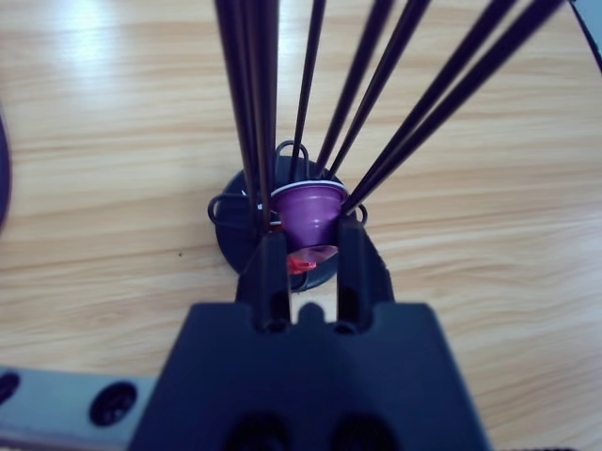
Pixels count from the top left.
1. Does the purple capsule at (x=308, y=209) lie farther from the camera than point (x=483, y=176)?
no
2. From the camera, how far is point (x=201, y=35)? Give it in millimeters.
approximately 258 mm
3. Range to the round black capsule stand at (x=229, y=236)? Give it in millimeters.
approximately 215 mm
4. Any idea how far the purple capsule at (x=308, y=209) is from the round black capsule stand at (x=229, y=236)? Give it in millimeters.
approximately 112 mm
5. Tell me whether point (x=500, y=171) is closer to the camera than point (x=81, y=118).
no
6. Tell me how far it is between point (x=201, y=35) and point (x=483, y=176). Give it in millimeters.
approximately 296 mm
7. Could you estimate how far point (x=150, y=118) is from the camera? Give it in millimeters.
approximately 234 mm
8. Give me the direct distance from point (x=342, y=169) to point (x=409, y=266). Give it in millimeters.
approximately 102 mm
